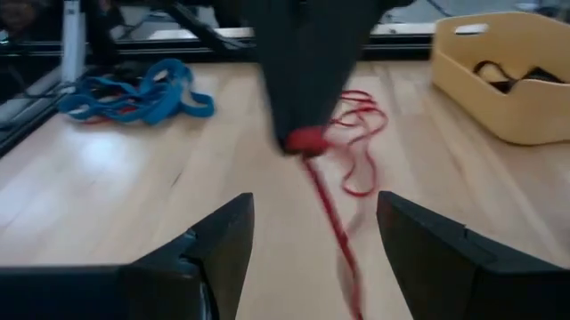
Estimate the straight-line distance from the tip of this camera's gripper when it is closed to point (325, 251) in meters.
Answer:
0.14

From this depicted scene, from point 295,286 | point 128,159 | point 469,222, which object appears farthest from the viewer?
point 128,159

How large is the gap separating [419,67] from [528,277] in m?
0.49

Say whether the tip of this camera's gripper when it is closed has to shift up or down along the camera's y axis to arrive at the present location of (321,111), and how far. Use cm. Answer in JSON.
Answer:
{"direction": "up", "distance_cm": 2.9}

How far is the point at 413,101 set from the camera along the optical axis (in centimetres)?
39.1

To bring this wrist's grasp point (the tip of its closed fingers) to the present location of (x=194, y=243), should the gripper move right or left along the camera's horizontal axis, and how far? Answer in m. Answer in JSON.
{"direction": "left", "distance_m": 0.032}

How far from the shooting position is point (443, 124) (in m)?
0.35

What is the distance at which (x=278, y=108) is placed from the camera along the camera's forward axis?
0.216 feet

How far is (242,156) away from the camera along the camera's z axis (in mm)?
323

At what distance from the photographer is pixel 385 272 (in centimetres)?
21.4

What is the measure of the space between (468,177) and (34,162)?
0.47 metres

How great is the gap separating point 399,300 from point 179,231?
181 mm

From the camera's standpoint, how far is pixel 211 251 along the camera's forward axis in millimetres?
65

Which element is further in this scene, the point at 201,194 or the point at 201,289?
the point at 201,194

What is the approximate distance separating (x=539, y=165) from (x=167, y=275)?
36.5cm

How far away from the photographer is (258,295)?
0.676ft

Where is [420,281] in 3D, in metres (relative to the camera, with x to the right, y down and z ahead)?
(0.036, 0.033, 0.077)

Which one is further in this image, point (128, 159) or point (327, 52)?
point (128, 159)

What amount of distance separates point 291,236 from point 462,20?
39.6cm

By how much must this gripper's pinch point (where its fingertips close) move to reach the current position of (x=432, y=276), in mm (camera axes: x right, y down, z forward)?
(26, 11, -37)

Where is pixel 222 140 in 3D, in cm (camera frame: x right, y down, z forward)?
(-7.4, -2.3, 34.7)

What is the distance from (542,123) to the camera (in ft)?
0.93

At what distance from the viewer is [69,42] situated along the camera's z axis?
464mm

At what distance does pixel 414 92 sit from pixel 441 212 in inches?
8.50

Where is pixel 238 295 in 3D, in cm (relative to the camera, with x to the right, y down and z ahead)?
(-1.4, 4.1, 8.8)

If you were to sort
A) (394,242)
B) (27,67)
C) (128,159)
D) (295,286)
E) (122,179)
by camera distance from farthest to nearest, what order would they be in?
(27,67), (128,159), (122,179), (295,286), (394,242)

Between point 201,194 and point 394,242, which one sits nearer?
point 394,242
